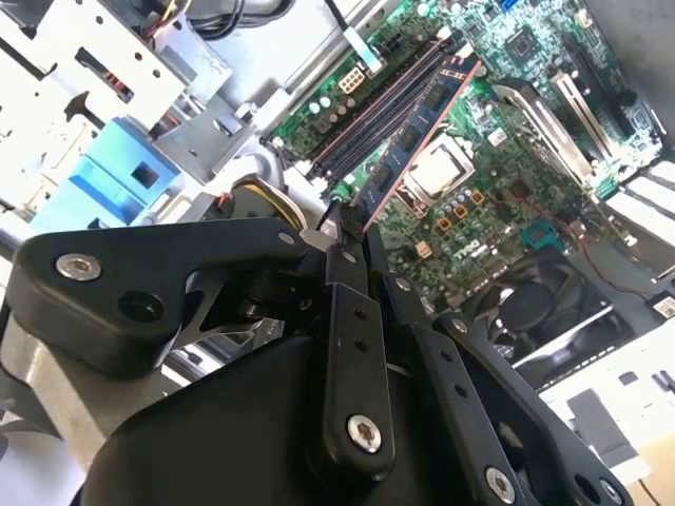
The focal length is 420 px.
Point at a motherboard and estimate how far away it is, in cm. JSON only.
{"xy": [550, 127], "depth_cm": 27.9}
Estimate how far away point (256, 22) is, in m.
0.32
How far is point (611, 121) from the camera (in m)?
0.34
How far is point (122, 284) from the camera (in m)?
0.07
